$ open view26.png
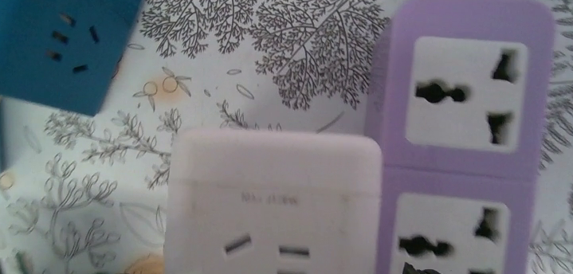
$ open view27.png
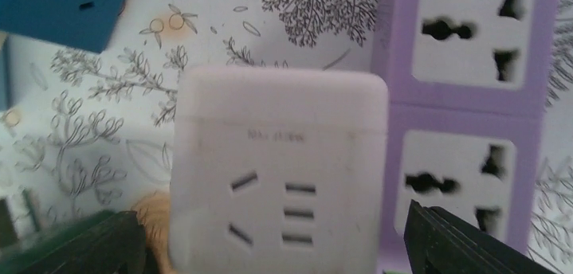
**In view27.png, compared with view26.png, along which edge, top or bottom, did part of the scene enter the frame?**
bottom

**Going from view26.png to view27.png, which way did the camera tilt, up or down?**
down

